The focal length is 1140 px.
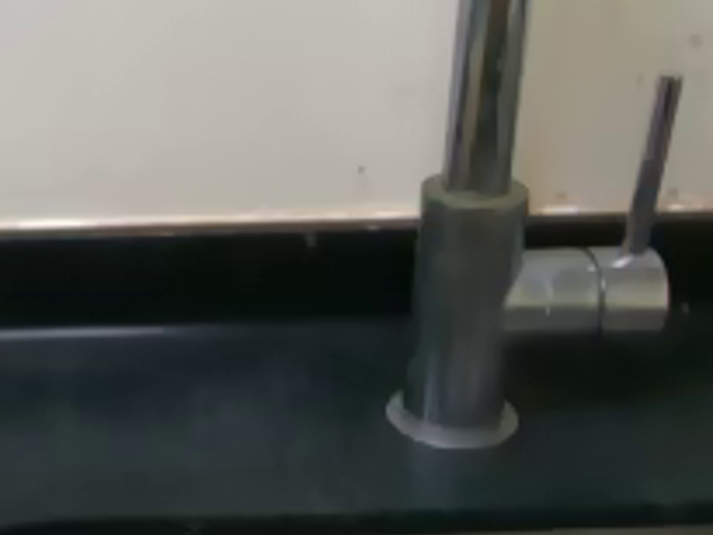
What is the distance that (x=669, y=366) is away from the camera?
0.429m

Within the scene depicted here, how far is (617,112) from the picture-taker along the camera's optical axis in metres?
0.453

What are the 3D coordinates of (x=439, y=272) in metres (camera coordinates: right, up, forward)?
(0.024, -0.002, 0.366)

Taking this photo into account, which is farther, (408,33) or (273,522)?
(408,33)

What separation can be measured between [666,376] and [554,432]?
5.8 cm

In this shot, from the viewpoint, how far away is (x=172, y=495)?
0.345m

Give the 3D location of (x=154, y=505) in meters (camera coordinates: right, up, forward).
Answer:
(-0.062, -0.073, 0.341)

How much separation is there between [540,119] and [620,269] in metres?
0.090

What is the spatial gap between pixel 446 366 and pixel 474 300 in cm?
2.4

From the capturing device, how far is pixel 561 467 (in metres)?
0.372

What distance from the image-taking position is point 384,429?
15.13 inches

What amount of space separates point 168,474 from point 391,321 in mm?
123

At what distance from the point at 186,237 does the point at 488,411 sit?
0.125 metres

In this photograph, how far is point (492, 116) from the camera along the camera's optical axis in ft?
1.166

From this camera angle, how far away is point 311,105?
16.70 inches

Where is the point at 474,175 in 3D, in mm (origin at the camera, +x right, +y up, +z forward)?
(34, 28, 362)

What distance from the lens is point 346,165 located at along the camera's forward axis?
0.434 m

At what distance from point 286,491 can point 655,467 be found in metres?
0.117

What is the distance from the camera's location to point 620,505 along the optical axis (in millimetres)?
357
